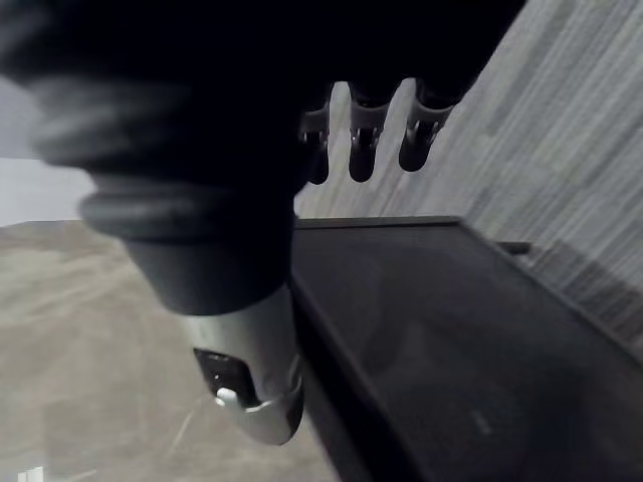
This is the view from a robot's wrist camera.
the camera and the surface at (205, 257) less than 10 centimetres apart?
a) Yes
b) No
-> a
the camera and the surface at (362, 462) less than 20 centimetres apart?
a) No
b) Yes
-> b
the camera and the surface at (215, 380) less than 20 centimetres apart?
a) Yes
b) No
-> a
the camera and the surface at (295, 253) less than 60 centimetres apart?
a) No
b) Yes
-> b
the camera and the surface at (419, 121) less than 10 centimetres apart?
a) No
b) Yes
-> a
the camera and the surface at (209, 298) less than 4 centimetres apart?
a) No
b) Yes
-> a
